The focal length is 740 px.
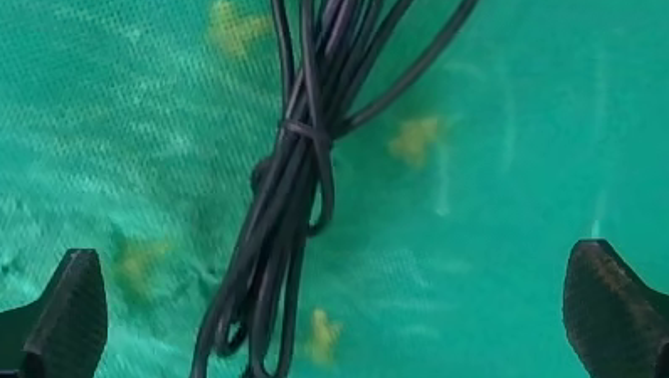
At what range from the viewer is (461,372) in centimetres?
21.5

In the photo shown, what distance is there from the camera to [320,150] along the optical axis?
0.557 ft

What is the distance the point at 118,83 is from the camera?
0.16 meters

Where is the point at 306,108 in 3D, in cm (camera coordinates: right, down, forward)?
(-0.7, -1.8, 16.7)

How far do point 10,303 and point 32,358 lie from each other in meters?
0.06

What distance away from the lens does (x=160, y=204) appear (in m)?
0.17

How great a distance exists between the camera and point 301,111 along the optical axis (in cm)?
16.7

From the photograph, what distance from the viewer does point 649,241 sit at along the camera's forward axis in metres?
0.23

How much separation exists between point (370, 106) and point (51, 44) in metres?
0.07

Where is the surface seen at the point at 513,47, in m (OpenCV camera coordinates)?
(0.046, -0.036, 0.196)

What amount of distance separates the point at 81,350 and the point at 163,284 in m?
0.05

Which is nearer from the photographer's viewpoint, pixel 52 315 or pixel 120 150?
pixel 52 315

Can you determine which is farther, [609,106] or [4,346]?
[609,106]

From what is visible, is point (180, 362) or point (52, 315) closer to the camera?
point (52, 315)

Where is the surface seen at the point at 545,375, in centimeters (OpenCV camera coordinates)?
(6.5, 5.8, 22.8)

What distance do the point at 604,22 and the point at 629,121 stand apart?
0.03 m

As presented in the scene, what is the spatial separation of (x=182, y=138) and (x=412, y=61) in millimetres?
60

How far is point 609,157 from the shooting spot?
0.22 m

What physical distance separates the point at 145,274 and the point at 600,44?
0.14 meters

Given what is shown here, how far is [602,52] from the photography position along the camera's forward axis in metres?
0.21

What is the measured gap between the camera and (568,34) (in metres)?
0.20
